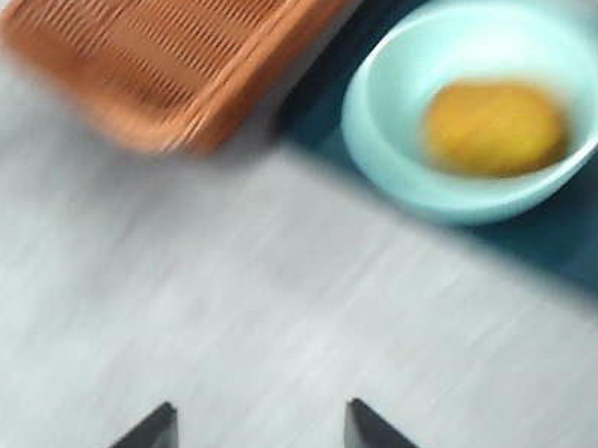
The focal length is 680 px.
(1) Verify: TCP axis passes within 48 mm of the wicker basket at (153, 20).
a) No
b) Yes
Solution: a
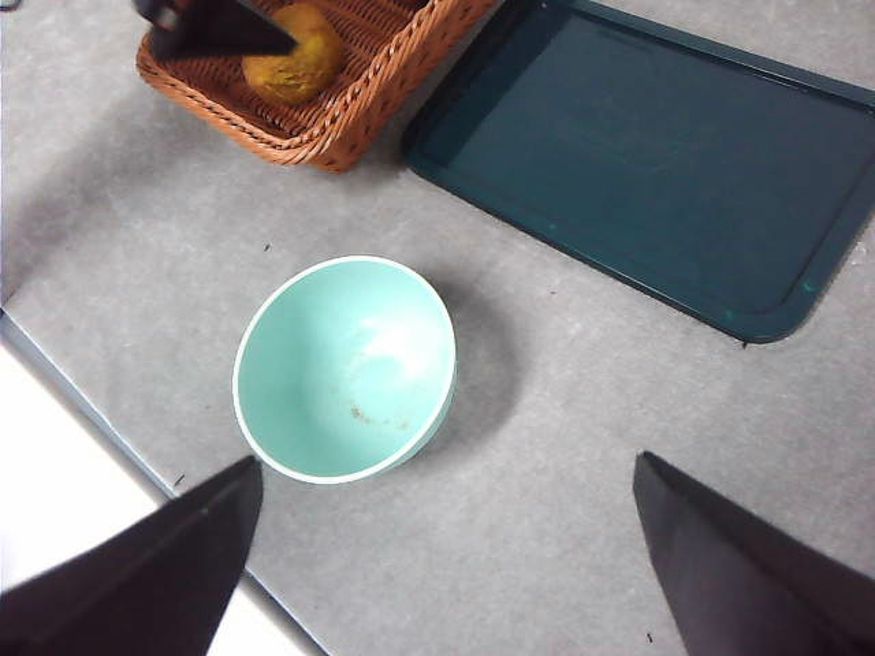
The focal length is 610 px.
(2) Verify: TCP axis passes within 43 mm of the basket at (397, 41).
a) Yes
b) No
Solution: b
